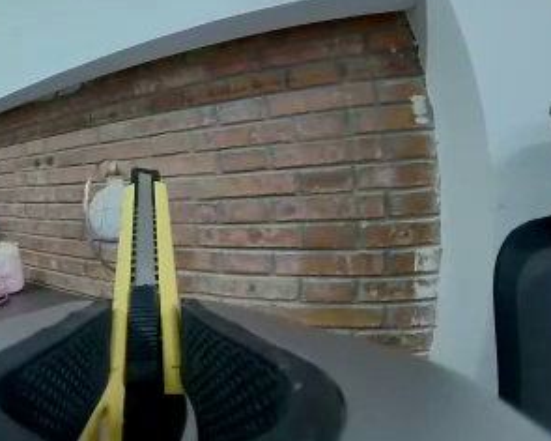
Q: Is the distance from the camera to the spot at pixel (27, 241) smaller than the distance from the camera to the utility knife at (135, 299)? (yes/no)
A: No
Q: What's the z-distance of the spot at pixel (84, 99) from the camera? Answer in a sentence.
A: I'd estimate 66.1cm.
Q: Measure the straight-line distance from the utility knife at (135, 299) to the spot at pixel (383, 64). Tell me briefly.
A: Roughly 68.3cm in a straight line.
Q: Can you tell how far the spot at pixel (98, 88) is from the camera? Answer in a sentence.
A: The camera is 65.3cm from the spot at pixel (98, 88).
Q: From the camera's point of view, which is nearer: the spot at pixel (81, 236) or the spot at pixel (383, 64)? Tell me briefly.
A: Should be the spot at pixel (383, 64).
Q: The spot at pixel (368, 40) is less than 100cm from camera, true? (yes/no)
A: Yes
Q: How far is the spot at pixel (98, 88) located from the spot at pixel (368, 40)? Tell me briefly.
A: Just about 74.1cm.
